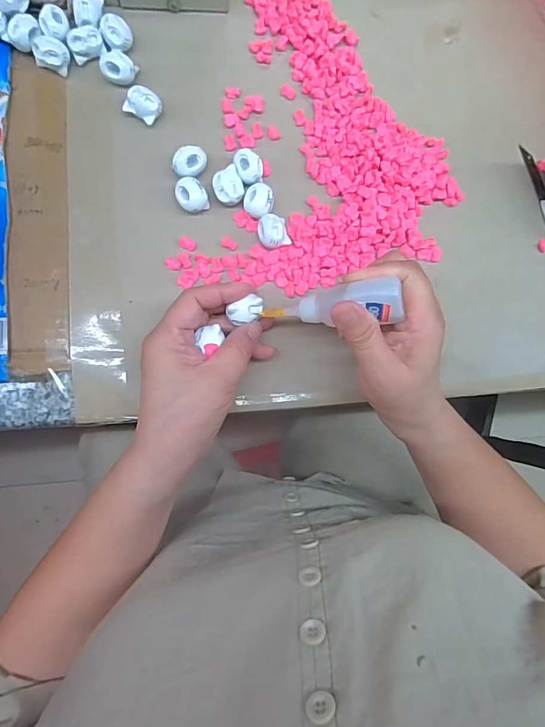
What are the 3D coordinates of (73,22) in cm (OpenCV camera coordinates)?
(-15.2, -26.3, 33.8)

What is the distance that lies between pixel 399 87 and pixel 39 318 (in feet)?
1.12

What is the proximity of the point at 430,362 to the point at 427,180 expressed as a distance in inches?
6.50

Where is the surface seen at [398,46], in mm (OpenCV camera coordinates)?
(108, -272, 370)

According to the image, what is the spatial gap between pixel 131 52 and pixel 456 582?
429 millimetres

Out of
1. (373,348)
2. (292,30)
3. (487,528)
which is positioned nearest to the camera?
(373,348)

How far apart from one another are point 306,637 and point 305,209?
0.923ft

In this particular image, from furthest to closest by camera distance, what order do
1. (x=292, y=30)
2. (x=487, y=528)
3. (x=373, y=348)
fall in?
(x=292, y=30)
(x=487, y=528)
(x=373, y=348)

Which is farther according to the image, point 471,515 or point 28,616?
point 471,515

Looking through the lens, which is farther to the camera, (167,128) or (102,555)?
(167,128)

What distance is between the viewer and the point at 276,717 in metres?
0.19

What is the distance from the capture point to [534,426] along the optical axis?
944 millimetres

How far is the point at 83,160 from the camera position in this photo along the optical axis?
342 millimetres

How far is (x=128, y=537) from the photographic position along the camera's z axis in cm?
28.5

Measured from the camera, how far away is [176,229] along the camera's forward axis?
0.34m

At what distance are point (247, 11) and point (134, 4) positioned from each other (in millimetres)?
90

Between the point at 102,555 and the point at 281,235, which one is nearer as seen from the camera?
the point at 102,555

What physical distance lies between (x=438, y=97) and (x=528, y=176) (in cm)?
10.0

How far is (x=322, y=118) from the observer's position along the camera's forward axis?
1.154 feet

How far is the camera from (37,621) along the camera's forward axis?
27.8cm

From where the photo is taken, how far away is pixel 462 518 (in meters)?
0.32

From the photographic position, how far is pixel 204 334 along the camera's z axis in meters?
0.30

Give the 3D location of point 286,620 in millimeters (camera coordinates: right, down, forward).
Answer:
(7, 124, 224)
